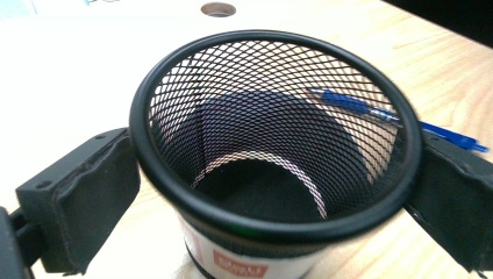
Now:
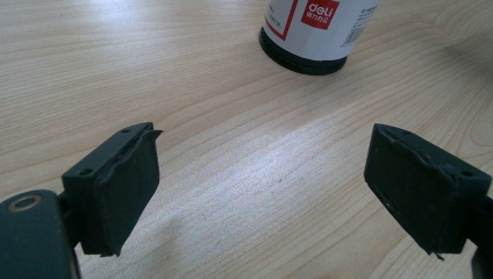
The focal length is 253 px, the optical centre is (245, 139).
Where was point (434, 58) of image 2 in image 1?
hidden
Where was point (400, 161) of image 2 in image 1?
on the gripper
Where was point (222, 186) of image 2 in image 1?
out of view
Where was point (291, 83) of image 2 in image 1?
out of view
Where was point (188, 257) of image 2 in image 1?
out of view
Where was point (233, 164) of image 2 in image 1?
out of view
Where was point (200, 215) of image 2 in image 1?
out of view
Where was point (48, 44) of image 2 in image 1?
out of view
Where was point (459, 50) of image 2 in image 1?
out of view
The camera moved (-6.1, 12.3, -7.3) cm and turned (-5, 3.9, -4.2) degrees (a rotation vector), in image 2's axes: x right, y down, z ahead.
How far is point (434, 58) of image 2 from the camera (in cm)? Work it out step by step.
Match in image 1: hidden, so can't triangulate
Depth ≈ 25.8 cm
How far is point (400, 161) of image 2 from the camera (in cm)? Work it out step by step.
Match in image 1: it moves with the camera, so can't triangulate
Depth ≈ 8.1 cm
